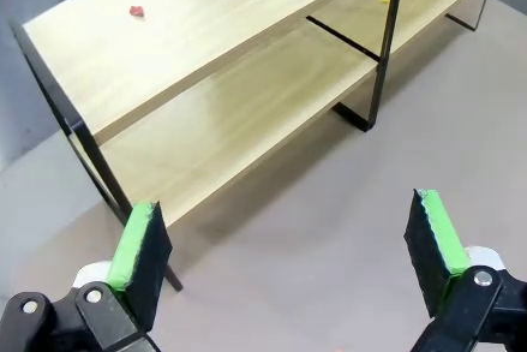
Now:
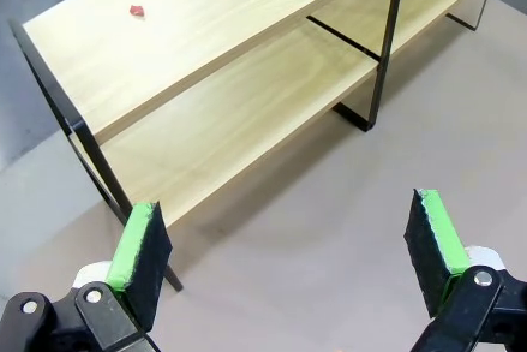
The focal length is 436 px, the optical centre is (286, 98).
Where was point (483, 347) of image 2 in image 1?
[482, 347]
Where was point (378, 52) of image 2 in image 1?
[378, 52]
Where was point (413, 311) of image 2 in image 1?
[412, 311]
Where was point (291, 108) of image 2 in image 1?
[290, 108]
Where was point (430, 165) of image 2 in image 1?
[429, 165]
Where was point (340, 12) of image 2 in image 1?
[339, 13]
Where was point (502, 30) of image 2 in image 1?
[502, 30]
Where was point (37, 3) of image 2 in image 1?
[37, 3]
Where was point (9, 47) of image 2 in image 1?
[9, 47]
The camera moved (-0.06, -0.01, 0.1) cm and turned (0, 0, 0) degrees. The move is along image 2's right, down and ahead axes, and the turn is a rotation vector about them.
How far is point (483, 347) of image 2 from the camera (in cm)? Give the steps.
Match in image 1: (482, 347)
Lens distortion: too large to triangulate
Depth by eye ~ 48.5 cm
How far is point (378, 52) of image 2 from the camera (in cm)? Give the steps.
Match in image 1: (378, 52)
Lens distortion: small
Corrected for the turn = (378, 52) rotated by (0, 0, 0) degrees = (378, 52)
Shift in x = 378 - 378 = 0 px, too small to triangulate
Depth by eye ~ 63.8 cm
